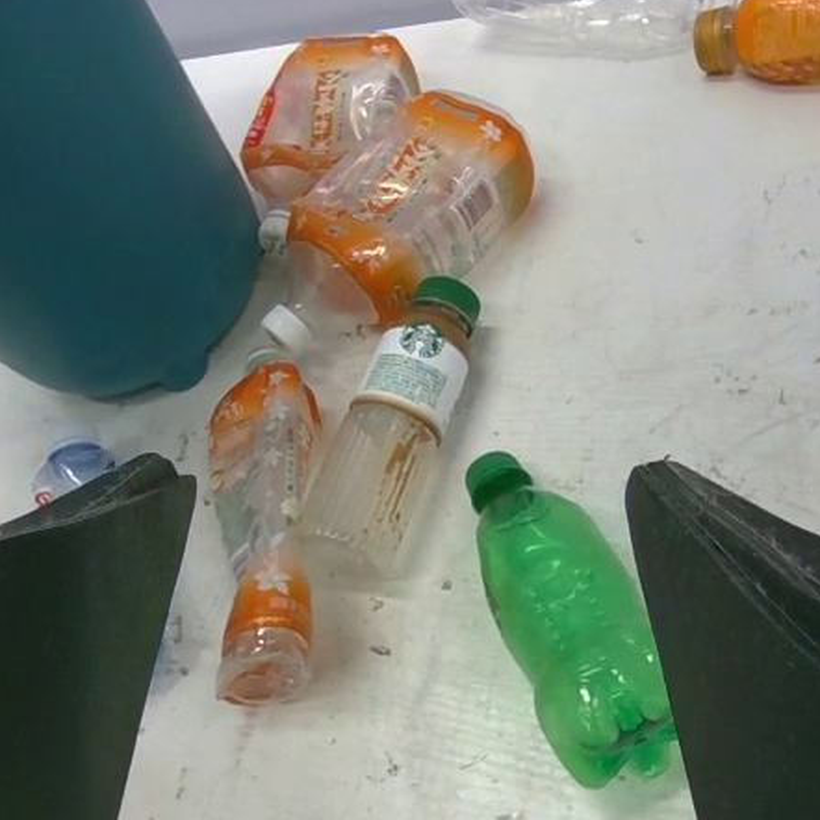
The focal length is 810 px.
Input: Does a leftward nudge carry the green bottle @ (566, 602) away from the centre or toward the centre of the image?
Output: toward the centre
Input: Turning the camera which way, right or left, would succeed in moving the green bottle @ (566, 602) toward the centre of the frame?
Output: right
